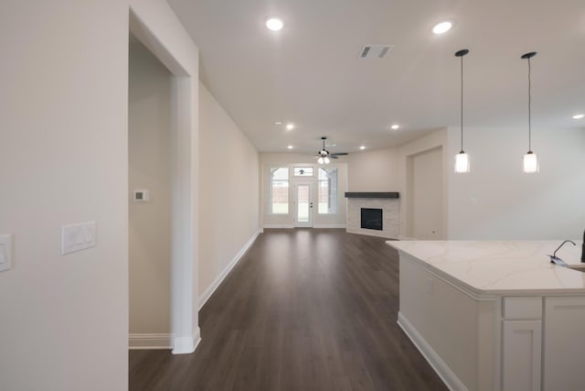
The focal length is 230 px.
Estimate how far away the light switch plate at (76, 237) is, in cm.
97.5
